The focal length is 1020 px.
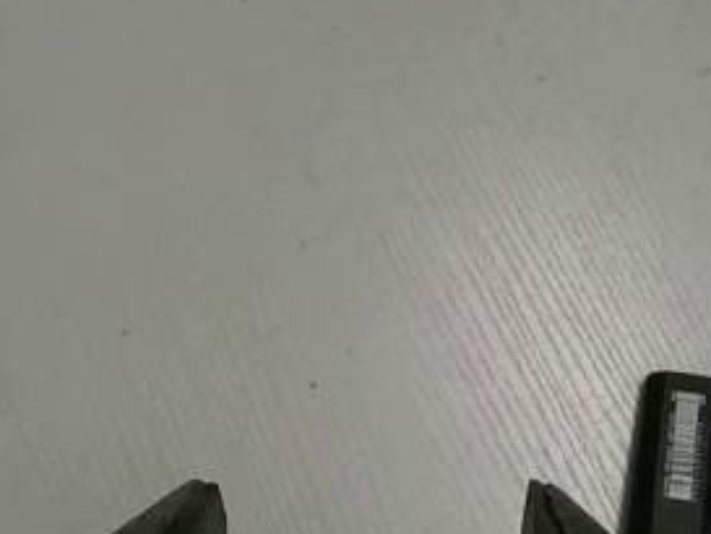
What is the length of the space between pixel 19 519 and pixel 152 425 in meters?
0.05

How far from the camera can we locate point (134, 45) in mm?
362

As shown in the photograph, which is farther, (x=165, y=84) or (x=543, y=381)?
(x=165, y=84)

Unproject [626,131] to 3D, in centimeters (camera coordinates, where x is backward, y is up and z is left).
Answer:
(-33.6, 4.4, -8.9)

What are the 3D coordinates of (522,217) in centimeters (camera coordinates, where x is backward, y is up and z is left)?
(-33.0, 1.5, -5.4)

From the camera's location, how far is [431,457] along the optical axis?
0.31m

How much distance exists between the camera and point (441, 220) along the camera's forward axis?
0.33m

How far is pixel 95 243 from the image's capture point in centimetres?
34.0

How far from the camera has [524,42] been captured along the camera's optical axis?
1.145 ft

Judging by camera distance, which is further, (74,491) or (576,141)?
(576,141)

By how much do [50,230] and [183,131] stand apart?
54mm

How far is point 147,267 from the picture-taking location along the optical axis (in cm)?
33.6

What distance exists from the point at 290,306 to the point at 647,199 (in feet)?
0.39

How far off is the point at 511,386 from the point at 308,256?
0.08 meters

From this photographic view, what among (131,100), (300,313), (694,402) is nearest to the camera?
(694,402)

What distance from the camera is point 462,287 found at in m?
0.32

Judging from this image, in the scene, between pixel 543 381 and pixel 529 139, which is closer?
pixel 543 381

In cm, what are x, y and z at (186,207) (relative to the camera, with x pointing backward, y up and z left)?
(-34.1, 1.9, 5.5)

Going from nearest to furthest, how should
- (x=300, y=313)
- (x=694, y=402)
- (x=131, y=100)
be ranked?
(x=694, y=402), (x=300, y=313), (x=131, y=100)

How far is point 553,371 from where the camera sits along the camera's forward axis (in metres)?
0.31

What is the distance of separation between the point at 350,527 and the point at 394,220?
9.9cm

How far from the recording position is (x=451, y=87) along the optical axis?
34.6 cm

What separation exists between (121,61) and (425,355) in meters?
0.15
